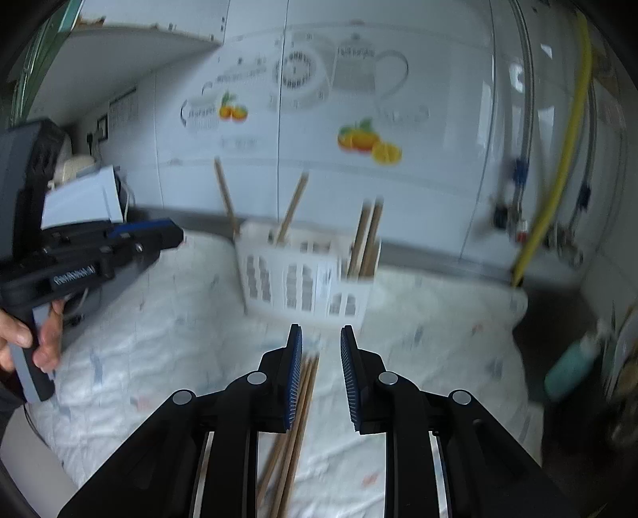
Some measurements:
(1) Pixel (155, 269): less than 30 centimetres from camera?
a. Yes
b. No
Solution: b
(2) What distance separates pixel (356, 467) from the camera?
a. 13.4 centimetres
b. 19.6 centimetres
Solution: b
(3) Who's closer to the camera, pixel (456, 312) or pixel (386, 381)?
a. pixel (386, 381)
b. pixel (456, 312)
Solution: a
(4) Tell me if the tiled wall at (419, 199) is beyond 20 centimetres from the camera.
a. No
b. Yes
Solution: b
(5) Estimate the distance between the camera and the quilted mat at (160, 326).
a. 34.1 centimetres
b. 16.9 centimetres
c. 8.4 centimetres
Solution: a
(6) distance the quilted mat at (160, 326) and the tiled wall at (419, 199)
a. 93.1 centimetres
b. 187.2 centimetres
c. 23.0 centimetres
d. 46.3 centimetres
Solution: d
